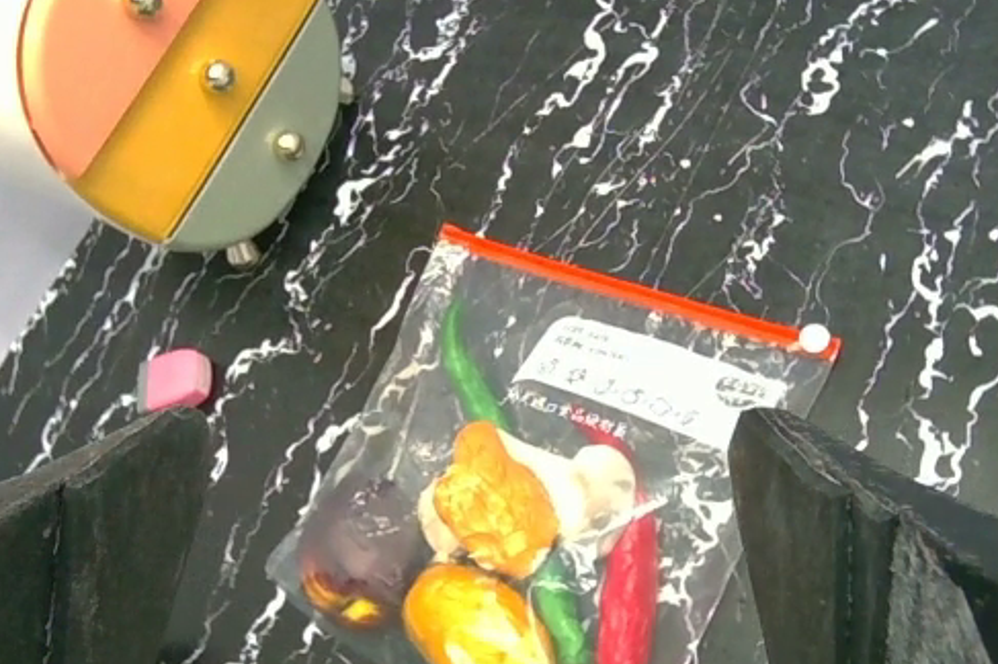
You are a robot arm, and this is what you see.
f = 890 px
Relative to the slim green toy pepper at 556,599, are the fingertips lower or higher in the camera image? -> higher
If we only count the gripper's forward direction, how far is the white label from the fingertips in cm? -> about 23.4 cm
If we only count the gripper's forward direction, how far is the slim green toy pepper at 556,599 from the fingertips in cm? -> about 10.3 cm
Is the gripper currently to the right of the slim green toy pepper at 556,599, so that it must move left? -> no
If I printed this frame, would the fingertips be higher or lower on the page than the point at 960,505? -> higher
